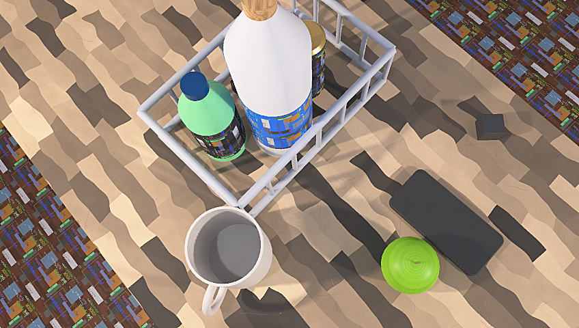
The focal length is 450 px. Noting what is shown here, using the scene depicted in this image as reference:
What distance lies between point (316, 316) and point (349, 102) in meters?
0.309

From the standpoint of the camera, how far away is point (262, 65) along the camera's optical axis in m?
0.420

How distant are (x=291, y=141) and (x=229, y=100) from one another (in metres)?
0.106

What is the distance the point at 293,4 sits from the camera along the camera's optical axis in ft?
2.307

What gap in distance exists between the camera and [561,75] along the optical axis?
1623mm

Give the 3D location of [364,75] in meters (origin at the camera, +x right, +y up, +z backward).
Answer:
(0.096, 0.114, -0.583)

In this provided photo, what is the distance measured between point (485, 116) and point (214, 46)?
38.6 cm

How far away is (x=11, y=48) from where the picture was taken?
2.414 feet

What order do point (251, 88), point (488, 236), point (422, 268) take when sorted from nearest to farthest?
point (251, 88)
point (422, 268)
point (488, 236)

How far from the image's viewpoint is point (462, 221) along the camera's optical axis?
2.004ft

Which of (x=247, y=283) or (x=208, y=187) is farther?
(x=208, y=187)

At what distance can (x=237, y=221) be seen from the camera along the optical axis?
611 mm

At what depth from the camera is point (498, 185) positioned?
2.069 ft

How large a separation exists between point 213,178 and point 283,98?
0.148 m

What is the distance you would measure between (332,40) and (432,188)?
0.887 ft

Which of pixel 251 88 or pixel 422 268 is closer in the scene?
pixel 251 88

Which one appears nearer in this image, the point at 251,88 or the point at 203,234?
the point at 251,88

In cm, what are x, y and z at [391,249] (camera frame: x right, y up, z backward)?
(12.7, -10.7, -56.2)

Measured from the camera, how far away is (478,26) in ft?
5.567

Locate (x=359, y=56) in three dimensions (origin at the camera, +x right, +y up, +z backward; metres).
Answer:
(0.104, 0.160, -0.671)

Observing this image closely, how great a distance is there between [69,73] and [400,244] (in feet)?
1.860

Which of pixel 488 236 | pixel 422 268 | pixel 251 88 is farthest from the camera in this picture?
pixel 488 236

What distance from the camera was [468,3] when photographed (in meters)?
1.727
